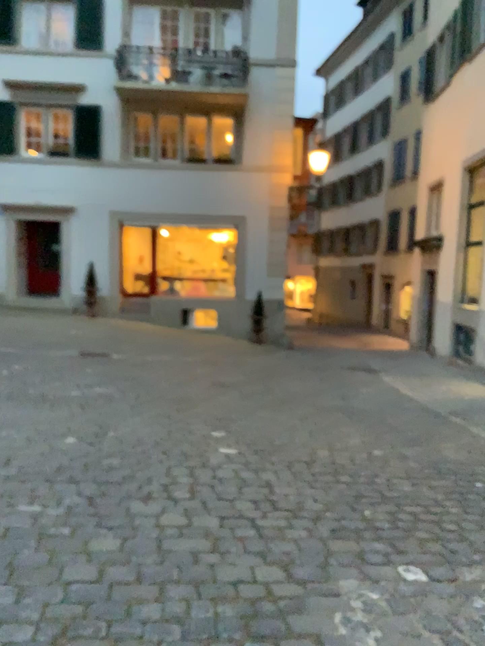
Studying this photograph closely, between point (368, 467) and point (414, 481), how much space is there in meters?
0.38

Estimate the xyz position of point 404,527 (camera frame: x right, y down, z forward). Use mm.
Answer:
(935, 1216, 3117)

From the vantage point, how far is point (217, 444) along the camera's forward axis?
4430mm

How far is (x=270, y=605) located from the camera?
2.20 metres

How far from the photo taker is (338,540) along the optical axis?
286 cm

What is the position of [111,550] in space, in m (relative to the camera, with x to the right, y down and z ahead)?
(-0.61, 1.09, 2.53)

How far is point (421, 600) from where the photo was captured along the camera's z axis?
238cm

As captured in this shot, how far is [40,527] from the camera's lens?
106 inches

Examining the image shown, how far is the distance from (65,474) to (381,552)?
1.96 meters

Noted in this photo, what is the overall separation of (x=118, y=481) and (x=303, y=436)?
78.2 inches

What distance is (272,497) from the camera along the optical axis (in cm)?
340

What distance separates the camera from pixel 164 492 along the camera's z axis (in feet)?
10.9

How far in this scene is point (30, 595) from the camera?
7.05 feet

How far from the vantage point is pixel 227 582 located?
234cm

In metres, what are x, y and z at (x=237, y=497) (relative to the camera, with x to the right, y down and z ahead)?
(-0.02, 1.12, 3.34)
